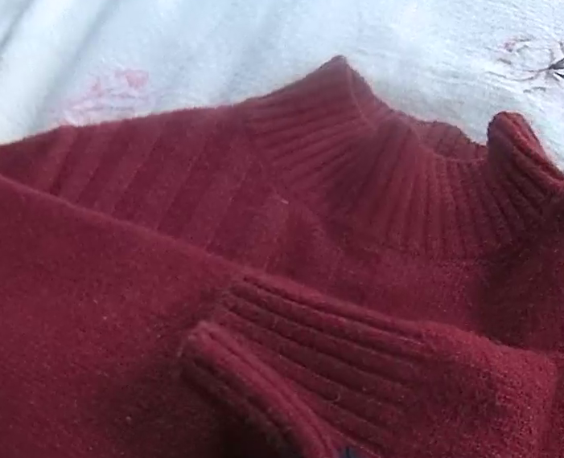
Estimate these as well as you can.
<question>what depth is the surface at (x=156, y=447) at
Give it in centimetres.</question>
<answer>~13.3 centimetres</answer>
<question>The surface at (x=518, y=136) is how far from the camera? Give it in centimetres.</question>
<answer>~19.4 centimetres</answer>
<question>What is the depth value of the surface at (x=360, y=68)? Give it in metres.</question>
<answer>~0.270 metres</answer>
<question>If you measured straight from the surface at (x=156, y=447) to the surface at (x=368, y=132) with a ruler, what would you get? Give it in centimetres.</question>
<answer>~16.2 centimetres</answer>
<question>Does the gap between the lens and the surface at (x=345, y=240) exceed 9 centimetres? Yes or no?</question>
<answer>yes</answer>
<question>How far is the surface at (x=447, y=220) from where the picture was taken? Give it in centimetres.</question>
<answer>~19.1 centimetres</answer>
